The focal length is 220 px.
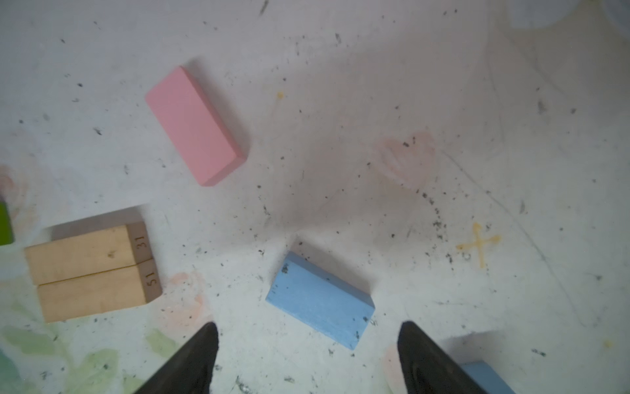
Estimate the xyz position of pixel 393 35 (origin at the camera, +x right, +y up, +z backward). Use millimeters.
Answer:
(50, 96, -131)

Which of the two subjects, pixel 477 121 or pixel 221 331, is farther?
pixel 221 331

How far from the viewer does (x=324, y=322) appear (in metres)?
0.13

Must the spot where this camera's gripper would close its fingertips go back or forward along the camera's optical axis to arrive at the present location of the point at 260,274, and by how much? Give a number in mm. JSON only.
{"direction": "forward", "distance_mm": 54}

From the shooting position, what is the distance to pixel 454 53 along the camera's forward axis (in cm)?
12.9

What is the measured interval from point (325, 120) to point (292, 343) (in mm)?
139

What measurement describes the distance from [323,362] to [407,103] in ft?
0.54

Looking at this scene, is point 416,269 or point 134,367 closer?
point 416,269

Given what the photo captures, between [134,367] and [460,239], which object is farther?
[134,367]

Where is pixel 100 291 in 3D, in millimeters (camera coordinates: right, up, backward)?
(-133, -49, -141)

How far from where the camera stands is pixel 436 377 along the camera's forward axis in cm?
6.7

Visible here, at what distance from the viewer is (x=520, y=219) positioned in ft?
0.44

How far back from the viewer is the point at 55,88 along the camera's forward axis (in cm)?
15.0

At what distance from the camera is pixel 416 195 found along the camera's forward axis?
13.6 cm

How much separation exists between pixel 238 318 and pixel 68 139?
16.4 cm

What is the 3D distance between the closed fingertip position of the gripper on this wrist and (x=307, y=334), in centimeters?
6.2

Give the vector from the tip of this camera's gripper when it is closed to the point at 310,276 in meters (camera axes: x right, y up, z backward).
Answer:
(0.002, 0.013, -0.036)

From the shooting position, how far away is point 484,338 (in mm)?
140

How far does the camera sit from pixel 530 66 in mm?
126

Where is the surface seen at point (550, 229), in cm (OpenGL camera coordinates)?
(14.5, -1.1, -13.2)

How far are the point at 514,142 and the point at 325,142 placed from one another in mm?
111

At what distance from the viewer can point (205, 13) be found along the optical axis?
0.14 meters

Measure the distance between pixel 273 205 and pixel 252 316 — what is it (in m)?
0.07

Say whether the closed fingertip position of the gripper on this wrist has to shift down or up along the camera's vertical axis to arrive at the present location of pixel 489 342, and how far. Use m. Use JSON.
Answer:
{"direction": "down", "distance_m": 0.029}

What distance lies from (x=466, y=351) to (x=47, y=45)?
1.096 feet
